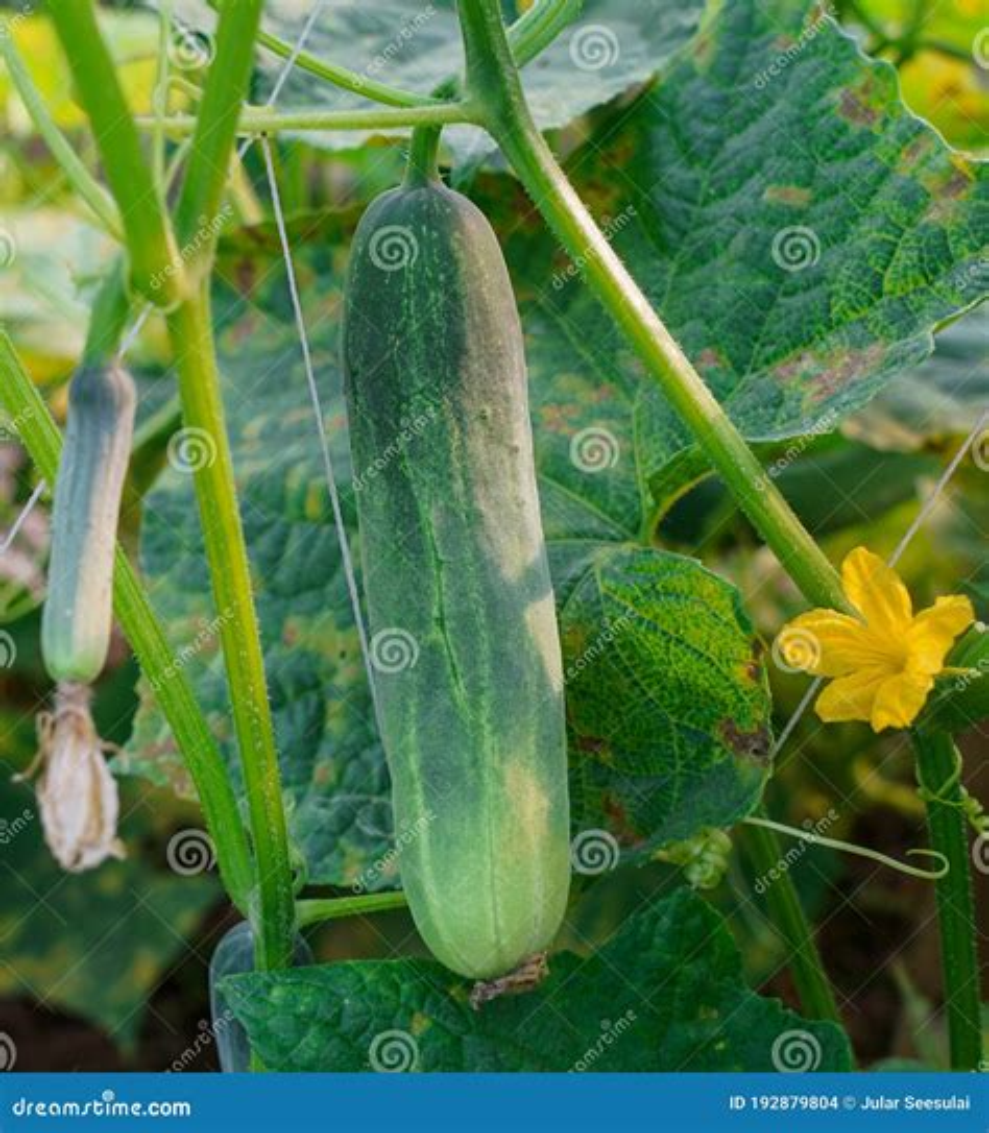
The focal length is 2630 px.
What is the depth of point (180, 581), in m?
0.744
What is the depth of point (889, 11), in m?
0.853
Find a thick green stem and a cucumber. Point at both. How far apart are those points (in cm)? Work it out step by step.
Thick green stem: pixel (238, 620), depth: about 57.7 cm
Cucumber: pixel (455, 579), depth: about 58.3 cm
Gap in the image plane: about 4.8 cm
Depth gap = 58.3 - 57.7 = 0.6 cm
Distance = sqrt(gap in the image plane^2 + depth gap^2) = sqrt(4.8^2 + 0.6^2) = 4.8 cm
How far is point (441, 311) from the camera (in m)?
0.587
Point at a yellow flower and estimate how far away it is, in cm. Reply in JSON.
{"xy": [875, 645], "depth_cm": 60.3}
